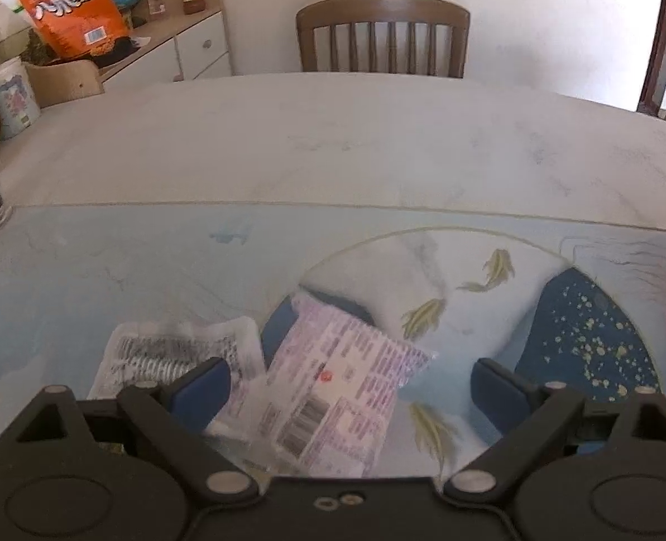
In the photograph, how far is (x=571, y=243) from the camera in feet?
0.898

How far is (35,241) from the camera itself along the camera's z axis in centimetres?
32.0

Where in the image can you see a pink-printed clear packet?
(340, 387)

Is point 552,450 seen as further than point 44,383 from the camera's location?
No

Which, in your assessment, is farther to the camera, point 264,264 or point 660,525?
point 264,264

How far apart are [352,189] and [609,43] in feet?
3.660

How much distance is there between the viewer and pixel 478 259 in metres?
0.269

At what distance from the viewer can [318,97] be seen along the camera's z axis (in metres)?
0.466

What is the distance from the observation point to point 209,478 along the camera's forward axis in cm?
5.6

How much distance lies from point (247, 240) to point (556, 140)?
334 millimetres

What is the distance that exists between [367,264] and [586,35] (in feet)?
3.718

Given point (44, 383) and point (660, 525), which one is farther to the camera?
point (44, 383)

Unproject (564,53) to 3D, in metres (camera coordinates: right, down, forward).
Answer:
(0.656, -0.624, 0.936)

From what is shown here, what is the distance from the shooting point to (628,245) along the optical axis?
0.269m

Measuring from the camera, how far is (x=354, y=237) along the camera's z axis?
29.1 centimetres

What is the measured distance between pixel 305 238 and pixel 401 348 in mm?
132

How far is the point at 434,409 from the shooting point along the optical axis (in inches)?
7.80

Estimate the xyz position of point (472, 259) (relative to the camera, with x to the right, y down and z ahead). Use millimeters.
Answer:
(94, -7, 269)
